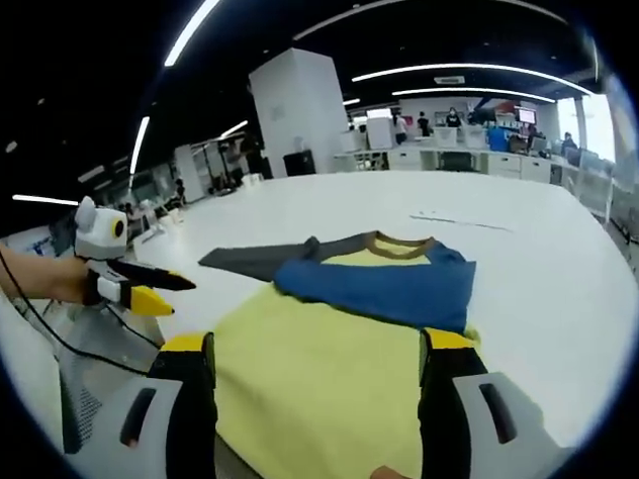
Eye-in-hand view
Question: Work out how far point <200, 225> is from the camera's viewpoint.
A. 1.47m
B. 0.89m
C. 0.32m
D. 0.54m
Answer: B

Question: Which is closest to the camera between point <400, 127> and point <303, 96>?
A. point <400, 127>
B. point <303, 96>
Answer: B

Question: How far into the scene is point <303, 128>, counting from the camera?
A. 2.74m
B. 21.43m
C. 5.43m
D. 10.79m
Answer: A

